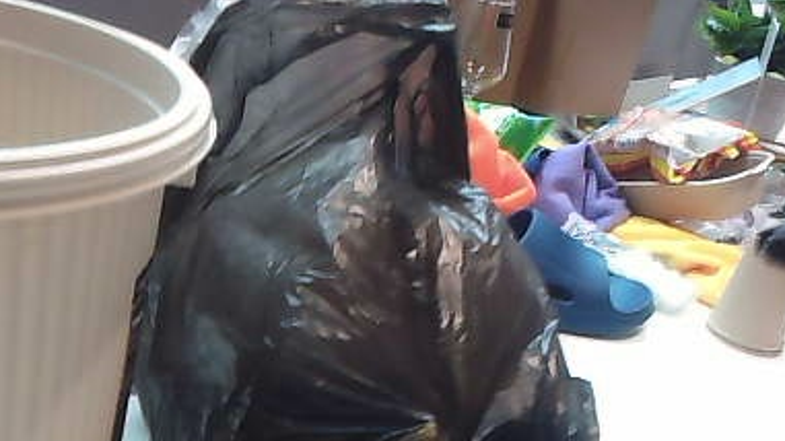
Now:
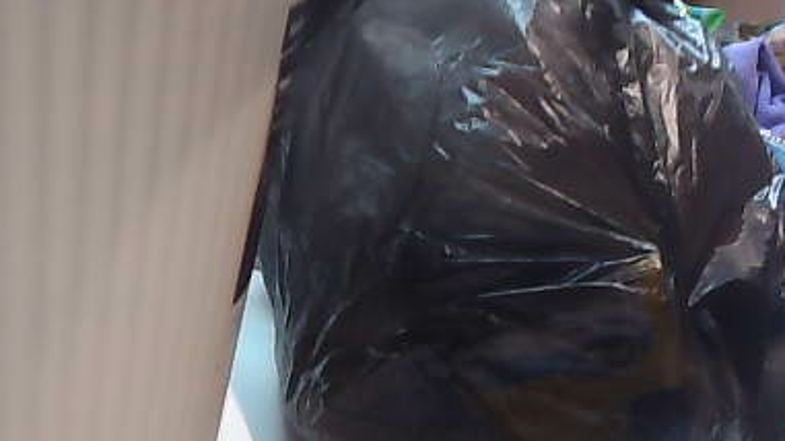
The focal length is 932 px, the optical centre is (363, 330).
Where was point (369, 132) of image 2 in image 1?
[218, 316]
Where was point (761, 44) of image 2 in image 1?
[587, 145]
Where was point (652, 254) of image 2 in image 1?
[429, 423]
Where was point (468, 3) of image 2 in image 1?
[290, 217]
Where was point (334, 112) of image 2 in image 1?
[191, 292]
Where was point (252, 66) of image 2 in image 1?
[108, 330]
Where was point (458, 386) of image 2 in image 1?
out of view
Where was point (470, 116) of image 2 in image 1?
[291, 316]
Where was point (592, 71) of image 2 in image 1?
[385, 271]
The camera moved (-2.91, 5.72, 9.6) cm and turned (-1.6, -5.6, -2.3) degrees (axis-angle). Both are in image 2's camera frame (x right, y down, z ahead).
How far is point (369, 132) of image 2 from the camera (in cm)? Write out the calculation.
Same point in image 1: (218, 316)
Lens distortion: small
Corrected for the turn = (218, 316) rotated by (1.6, 5.6, 2.3) degrees = (311, 286)
Shift in y = 286 - 132 = 154 px
Pixels from centre = 286 - 330 = -44 px
Depth = (focal length * move down - pixels from centre * move ahead) / shift = (932 * 5.72 - (-44) * 9.6) / 154 = (5331.04 - (-422.4)) / 154 = 5753.44 / 154 = 37.4 cm
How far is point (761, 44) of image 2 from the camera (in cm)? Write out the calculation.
Same point in image 1: (587, 145)
Lens distortion: small
Corrected for the turn = (587, 145) rotated by (1.6, 5.6, 2.3) degrees = (696, 123)
Shift in y = 123 - 44 = 79 px
Pixels from centre = 123 - 330 = -207 px
Depth = (focal length * move down - pixels from centre * move ahead) / shift = (932 * 5.72 - (-207) * 9.6) / 79 = (5331.04 - (-1987.2)) / 79 = 7318.24 / 79 = 92.6 cm
